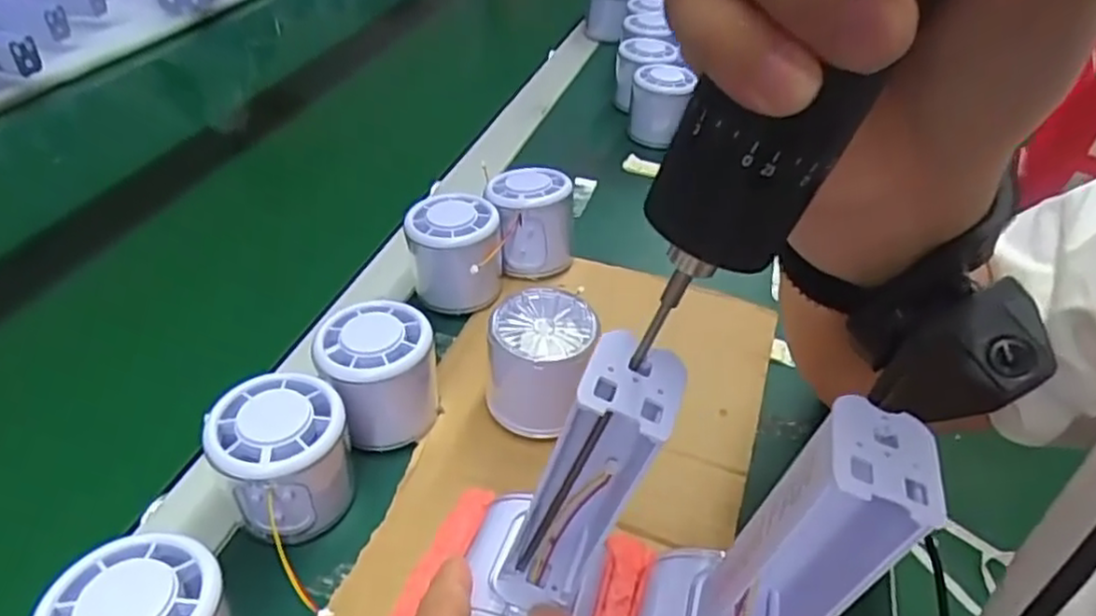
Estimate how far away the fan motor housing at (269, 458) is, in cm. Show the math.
Opposite edges: (285, 372), (285, 543)
Actual size ≈ 7.7 cm
Size in the image = 543 - 372 = 171 px
Focal length ≈ 700 px
Distance = focal length · actual size / size in the image = 700 · 7.7 / 171 = 31.5 cm
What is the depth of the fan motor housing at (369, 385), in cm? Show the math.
Opposite edges: (376, 299), (376, 452)
Actual size ≈ 7.8 cm
Size in the image = 452 - 299 = 153 px
Distance = focal length · actual size / size in the image = 700 · 7.8 / 153 = 35.7 cm
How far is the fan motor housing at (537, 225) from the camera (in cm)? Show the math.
Opposite edges: (531, 167), (531, 279)
Actual size ≈ 7.6 cm
Size in the image = 279 - 167 = 112 px
Distance = focal length · actual size / size in the image = 700 · 7.6 / 112 = 47.5 cm
